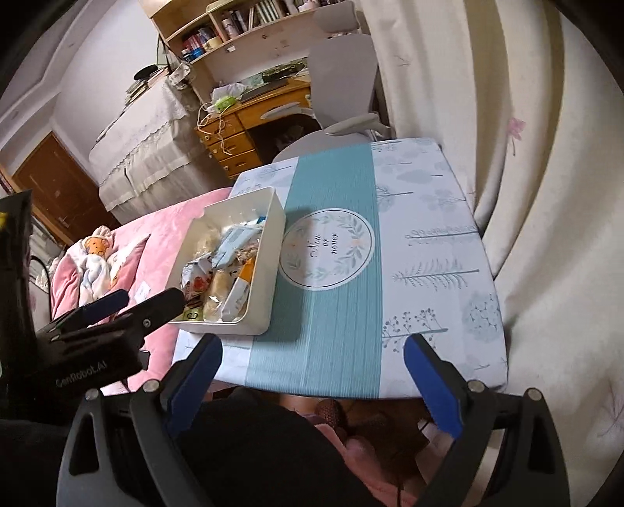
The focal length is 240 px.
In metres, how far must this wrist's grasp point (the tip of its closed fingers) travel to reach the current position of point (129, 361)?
0.099

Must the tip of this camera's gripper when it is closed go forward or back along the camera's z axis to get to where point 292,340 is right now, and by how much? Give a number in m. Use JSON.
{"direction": "forward", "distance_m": 0.267}

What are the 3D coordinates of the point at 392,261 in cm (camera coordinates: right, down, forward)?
(14.2, -1.3, 41.6)

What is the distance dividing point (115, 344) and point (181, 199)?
1995 millimetres

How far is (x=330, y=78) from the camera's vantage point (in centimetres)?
84.7

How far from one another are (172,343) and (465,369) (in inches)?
30.87

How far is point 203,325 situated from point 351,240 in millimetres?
322

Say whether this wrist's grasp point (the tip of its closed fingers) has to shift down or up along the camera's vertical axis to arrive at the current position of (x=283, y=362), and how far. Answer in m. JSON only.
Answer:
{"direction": "down", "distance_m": 0.122}

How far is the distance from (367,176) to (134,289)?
3.479 feet

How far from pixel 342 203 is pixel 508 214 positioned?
0.361 m

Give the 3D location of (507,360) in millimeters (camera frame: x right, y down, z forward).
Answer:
(303, 143, 261)

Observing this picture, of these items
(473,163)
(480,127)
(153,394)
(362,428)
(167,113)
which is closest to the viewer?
(153,394)

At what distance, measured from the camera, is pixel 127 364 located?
0.259ft

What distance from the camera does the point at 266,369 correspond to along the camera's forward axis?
1.248 feet

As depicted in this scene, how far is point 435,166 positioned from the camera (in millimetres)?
509

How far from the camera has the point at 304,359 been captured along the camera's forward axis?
1.219ft

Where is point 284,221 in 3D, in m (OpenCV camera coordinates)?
(-0.067, -0.108, 0.538)

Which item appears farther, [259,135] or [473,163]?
[259,135]

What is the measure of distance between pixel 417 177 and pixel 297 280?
0.373 meters

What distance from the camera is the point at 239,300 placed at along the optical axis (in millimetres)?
388

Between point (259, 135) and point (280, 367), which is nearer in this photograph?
point (280, 367)

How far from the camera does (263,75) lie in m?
1.268

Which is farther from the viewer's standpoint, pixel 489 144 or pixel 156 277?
pixel 156 277

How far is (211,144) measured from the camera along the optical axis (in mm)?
1375

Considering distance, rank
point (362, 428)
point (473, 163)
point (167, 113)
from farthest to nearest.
point (167, 113) > point (362, 428) > point (473, 163)

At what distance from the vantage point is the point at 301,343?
388 mm

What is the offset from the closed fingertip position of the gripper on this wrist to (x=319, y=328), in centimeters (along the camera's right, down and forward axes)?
(0.9, 6.4, 26.3)
